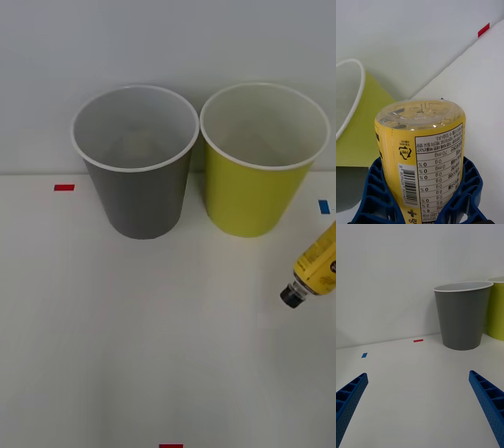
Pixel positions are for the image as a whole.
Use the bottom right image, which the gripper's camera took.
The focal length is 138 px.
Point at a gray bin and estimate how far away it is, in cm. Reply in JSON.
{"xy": [462, 319], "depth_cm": 44.9}
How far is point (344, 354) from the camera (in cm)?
58.9
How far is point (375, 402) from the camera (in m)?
0.348
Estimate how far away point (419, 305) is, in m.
0.614
